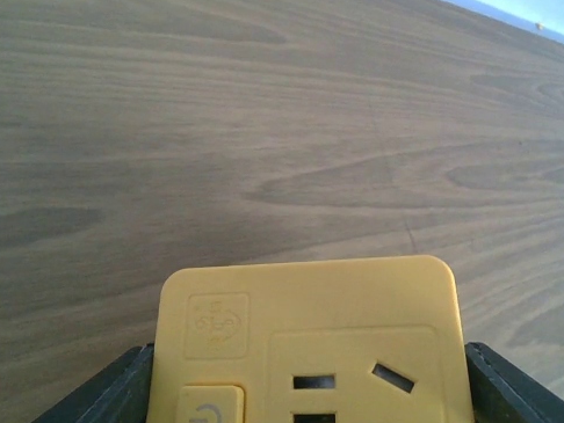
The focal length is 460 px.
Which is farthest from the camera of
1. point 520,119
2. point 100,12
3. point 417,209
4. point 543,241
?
point 520,119

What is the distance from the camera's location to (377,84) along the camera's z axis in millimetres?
230

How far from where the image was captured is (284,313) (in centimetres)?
8.7

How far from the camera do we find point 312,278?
89mm

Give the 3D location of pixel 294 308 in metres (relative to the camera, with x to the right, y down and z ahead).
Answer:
(0.002, 0.019, 0.087)

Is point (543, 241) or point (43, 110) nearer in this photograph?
point (43, 110)

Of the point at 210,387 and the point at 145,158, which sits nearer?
the point at 210,387

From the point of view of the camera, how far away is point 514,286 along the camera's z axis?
24.4 centimetres

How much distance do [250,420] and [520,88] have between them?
1.104ft

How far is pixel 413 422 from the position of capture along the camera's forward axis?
0.248 feet

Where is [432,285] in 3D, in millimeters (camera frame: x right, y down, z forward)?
(28, 14, 84)

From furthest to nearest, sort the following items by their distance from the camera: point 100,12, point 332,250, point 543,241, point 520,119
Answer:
point 520,119 > point 543,241 > point 332,250 > point 100,12

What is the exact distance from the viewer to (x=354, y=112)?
0.699 feet

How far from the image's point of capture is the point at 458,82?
0.917ft

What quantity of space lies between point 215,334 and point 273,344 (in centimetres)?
1.2

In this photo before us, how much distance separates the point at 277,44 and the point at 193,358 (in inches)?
5.95

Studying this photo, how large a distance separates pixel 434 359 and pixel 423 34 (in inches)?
9.59

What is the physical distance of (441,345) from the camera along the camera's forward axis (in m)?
0.080

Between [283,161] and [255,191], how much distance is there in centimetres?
2.0

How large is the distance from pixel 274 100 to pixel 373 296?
0.120 metres

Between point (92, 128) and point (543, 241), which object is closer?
point (92, 128)

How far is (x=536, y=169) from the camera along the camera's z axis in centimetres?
30.4

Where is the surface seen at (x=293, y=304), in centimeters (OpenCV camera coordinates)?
(0.2, 1.8, 8.7)
